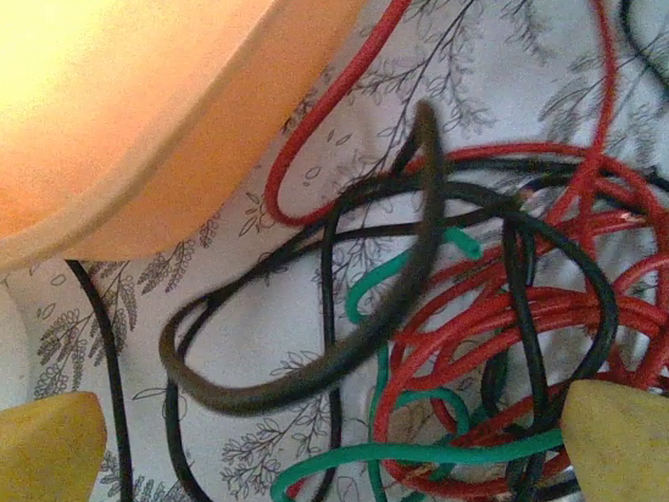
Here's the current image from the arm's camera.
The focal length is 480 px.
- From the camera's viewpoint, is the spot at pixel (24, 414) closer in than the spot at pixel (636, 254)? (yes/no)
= yes
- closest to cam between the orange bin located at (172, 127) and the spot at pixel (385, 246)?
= orange bin located at (172, 127)
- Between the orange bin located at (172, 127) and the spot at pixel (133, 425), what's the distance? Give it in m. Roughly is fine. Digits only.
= 0.10
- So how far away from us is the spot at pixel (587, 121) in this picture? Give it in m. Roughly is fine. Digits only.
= 0.14
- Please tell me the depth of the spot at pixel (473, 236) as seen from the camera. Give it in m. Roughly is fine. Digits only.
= 0.14
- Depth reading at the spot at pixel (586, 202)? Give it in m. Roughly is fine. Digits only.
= 0.12
